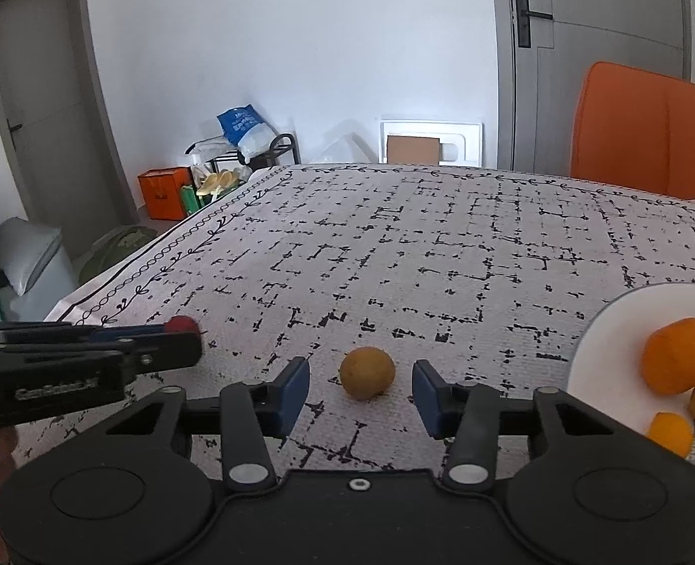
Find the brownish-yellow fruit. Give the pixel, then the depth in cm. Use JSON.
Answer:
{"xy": [367, 373], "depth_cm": 17.3}

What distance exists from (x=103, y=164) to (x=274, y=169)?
2374 mm

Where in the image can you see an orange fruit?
[677, 363]

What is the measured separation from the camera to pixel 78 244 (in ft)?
6.86

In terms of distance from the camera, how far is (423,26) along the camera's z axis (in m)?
1.28

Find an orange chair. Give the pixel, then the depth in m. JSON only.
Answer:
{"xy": [660, 135], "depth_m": 0.470}

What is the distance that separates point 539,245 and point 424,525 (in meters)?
0.27

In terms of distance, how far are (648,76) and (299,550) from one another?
82.8cm

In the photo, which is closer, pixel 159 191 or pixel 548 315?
pixel 548 315

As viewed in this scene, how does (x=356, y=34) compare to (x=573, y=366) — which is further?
(x=356, y=34)

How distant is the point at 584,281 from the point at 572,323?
47 millimetres

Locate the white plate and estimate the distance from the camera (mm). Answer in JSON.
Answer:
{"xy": [609, 327], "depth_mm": 147}

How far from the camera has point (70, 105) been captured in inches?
69.20

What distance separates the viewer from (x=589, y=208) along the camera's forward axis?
30.8 centimetres

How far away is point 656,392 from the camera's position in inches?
5.27

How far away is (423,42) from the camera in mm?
1324

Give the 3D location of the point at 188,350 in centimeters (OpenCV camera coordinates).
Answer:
(-8.0, 3.5, 17.5)

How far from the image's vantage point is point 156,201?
7.456 feet

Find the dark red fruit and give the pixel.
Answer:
(179, 322)

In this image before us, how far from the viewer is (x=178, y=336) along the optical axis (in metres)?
0.17

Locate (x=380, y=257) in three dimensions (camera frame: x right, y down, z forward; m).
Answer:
(0.025, -0.019, 0.281)

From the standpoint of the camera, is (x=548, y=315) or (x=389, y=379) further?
(x=548, y=315)
